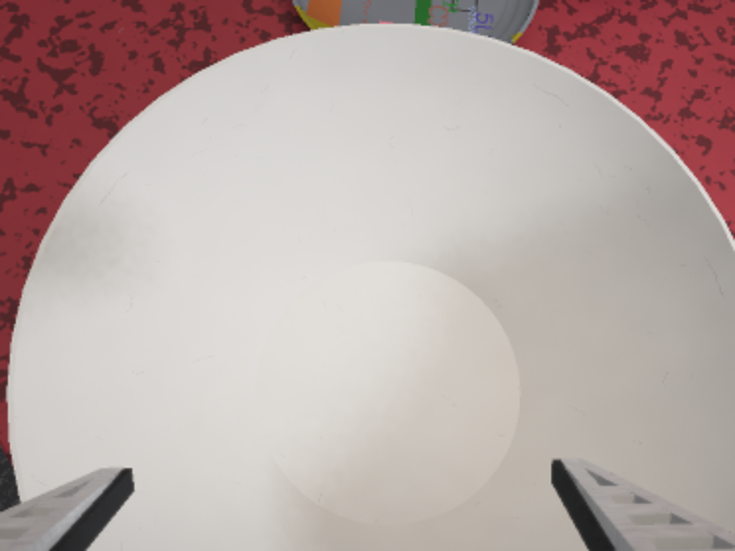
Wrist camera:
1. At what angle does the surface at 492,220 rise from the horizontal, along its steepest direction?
56 deg.
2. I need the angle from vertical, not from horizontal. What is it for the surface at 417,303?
90 deg.
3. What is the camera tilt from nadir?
19 deg.
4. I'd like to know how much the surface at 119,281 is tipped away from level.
61 deg.
